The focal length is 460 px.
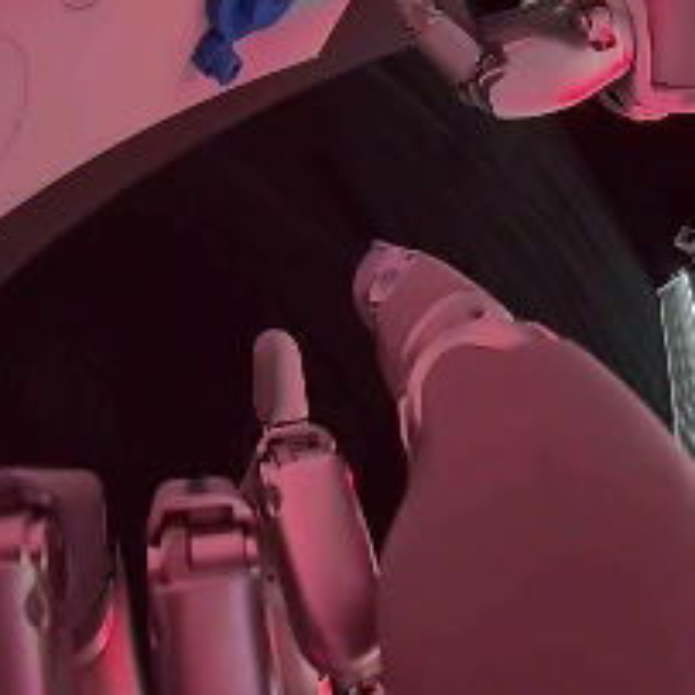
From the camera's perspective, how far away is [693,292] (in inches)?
92.54

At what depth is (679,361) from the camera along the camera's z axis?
2.21 m

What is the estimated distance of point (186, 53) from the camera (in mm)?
231

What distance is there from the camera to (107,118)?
21.1 centimetres

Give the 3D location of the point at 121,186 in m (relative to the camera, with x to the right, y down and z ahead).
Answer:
(-0.152, -0.089, 0.289)

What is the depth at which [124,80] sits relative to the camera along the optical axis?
203 mm

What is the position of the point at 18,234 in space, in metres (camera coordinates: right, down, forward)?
(-0.182, -0.055, 0.222)

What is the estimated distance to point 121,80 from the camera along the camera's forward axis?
0.20 metres

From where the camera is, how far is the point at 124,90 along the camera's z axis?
208mm

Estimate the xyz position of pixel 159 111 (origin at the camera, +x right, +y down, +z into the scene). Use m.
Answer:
(-0.110, -0.111, 0.249)

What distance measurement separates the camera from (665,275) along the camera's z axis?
2.58 metres

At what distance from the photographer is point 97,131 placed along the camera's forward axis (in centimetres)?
21.1
